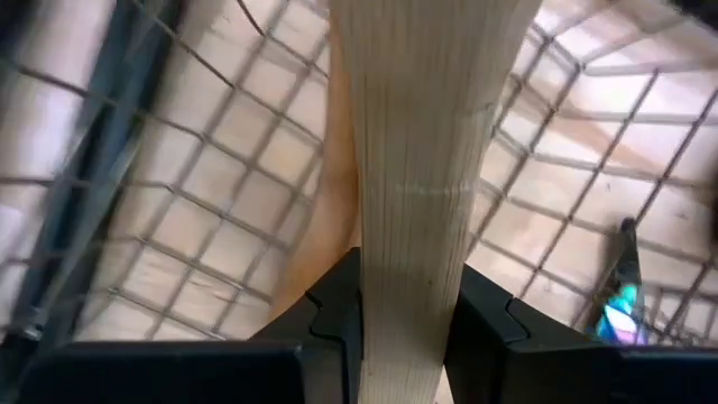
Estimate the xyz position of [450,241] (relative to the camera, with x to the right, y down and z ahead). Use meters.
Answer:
(0.017, 0.007, 0.070)

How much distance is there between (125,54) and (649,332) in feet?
1.155

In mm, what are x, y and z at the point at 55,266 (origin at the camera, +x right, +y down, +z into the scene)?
(-136, 27, 159)

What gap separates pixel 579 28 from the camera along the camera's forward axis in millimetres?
209

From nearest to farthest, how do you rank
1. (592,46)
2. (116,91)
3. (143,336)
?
(116,91) < (143,336) < (592,46)

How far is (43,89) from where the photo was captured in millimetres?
157

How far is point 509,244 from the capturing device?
0.219 meters

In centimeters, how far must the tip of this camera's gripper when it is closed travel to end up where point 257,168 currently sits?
10.2

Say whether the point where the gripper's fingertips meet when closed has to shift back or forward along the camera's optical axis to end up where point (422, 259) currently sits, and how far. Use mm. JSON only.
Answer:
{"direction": "back", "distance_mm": 38}

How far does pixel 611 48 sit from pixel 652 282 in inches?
6.22

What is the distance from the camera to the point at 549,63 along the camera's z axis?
0.208 meters

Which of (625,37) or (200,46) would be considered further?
(625,37)

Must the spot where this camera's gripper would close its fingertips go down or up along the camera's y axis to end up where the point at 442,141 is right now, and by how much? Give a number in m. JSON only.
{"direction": "up", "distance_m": 0.030}

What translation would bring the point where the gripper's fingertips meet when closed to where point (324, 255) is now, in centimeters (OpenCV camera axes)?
(-2.7, 0.5, 6.2)

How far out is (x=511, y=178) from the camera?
21.3 cm

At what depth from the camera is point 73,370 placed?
3.6 cm

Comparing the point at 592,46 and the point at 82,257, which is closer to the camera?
the point at 82,257

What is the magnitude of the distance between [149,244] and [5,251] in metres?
0.060

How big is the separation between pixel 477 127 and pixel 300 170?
13.5cm

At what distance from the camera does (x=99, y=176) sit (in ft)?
0.505

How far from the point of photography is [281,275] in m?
0.190

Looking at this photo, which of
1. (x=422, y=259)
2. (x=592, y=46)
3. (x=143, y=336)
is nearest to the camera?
(x=422, y=259)

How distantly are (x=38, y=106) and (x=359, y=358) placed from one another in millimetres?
179

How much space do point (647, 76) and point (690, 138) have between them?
0.170 ft

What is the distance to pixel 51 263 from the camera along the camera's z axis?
0.158m

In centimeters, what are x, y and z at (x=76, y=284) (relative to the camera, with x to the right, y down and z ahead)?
(-13.1, 3.7, 16.5)

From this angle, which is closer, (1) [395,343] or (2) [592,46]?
(1) [395,343]
